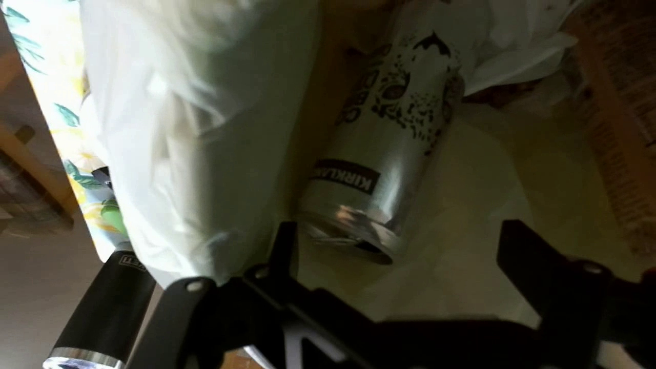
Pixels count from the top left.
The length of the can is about 5 in.
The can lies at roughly 7 in from the camera.
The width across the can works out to 2 in.
